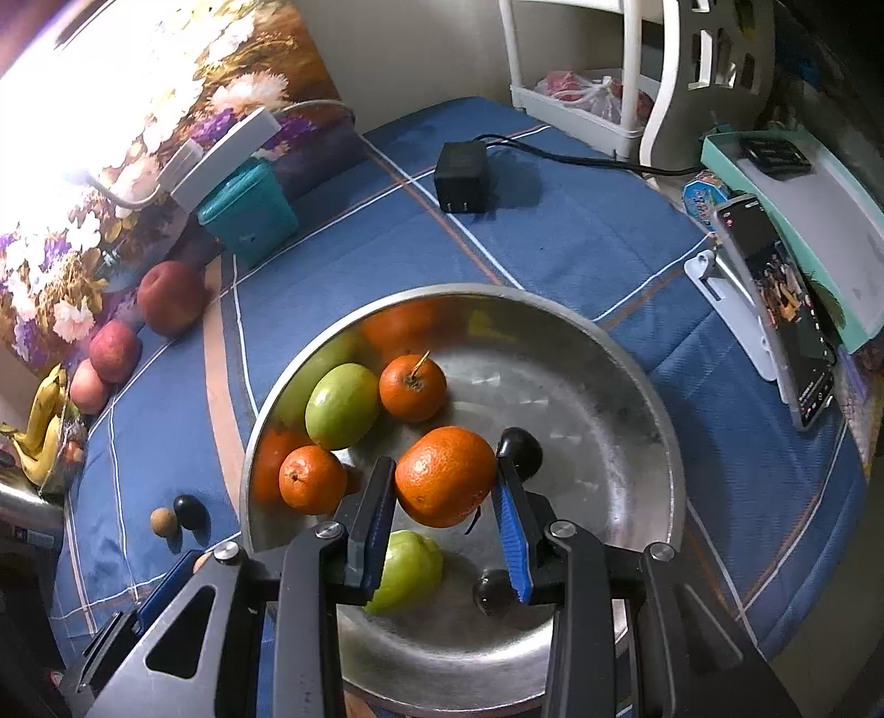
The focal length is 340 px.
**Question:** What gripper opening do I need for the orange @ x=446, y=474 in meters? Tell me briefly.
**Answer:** I'd estimate 0.034 metres.

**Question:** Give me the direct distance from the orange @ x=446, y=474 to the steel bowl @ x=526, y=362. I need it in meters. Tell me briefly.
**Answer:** It comes to 0.110 metres.

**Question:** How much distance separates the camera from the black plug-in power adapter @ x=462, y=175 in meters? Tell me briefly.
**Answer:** The camera is 0.221 metres from the black plug-in power adapter @ x=462, y=175.

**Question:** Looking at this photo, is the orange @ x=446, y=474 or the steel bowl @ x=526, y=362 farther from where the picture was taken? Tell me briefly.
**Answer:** The steel bowl, by depth.

